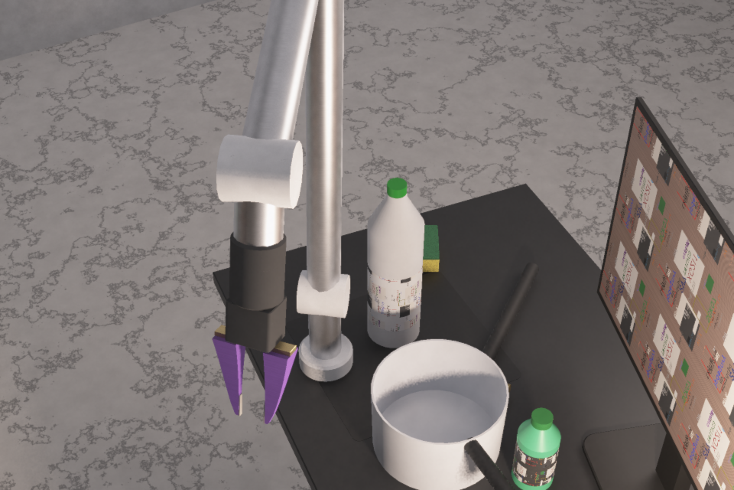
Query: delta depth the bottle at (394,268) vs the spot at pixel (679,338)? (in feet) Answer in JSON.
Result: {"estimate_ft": 0.8}
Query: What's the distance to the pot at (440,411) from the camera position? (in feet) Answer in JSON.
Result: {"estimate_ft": 5.5}
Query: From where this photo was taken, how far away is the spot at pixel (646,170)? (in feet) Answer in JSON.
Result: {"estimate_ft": 4.8}
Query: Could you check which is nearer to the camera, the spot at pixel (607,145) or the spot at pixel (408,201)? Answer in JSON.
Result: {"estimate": "spot at pixel (408,201)"}
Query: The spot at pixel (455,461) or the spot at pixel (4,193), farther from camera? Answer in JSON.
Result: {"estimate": "spot at pixel (4,193)"}
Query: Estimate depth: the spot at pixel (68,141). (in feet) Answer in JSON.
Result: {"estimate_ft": 11.4}
